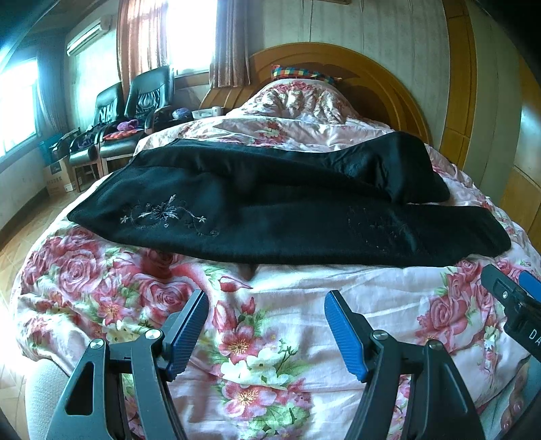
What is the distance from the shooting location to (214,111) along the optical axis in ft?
5.053

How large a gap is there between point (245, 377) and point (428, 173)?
1.635ft

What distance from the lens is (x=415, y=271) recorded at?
20.7cm

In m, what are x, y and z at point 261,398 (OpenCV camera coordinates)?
(-0.005, 0.145, 0.146)

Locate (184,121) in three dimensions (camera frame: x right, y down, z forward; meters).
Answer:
(-0.737, -1.029, 1.558)

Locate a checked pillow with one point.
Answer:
(304, 73)

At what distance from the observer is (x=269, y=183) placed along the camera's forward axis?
373mm

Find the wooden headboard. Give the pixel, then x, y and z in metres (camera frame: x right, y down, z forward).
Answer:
[338,64], at (0.608, -1.453, 1.238)

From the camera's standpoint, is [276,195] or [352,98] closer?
[276,195]

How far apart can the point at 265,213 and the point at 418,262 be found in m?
0.231

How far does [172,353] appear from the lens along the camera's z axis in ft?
0.212

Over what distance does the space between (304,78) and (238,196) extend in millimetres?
1484

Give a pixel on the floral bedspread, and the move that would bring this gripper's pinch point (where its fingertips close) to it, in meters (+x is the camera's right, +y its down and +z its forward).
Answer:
(271, 355), offset (0.004, 0.074, 0.038)

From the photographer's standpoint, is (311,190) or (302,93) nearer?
(311,190)

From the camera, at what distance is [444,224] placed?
0.296m

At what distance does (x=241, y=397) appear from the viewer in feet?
0.485

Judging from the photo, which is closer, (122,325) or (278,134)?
(122,325)

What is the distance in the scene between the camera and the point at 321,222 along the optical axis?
294 millimetres

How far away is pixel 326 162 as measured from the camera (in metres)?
0.454

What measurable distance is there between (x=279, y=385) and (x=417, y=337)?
0.147m
